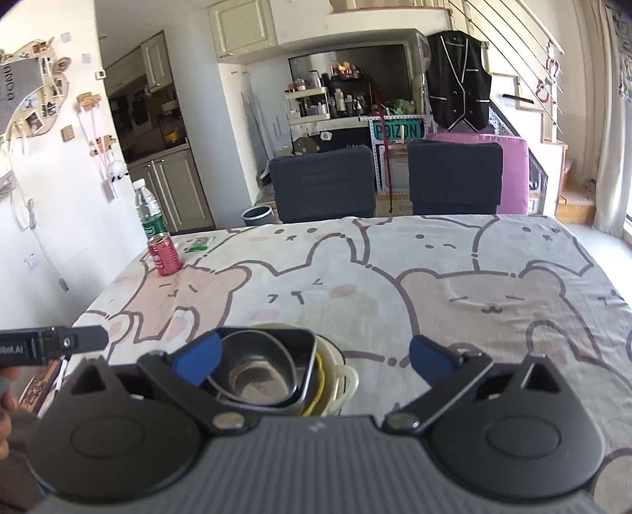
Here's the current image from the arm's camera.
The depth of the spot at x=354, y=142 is 2.057 m.
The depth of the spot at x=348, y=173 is 1.062 m.
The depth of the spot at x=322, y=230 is 0.723 m.
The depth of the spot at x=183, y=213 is 2.666 m.
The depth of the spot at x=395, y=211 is 2.235 m.
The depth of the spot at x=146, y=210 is 0.667 m.
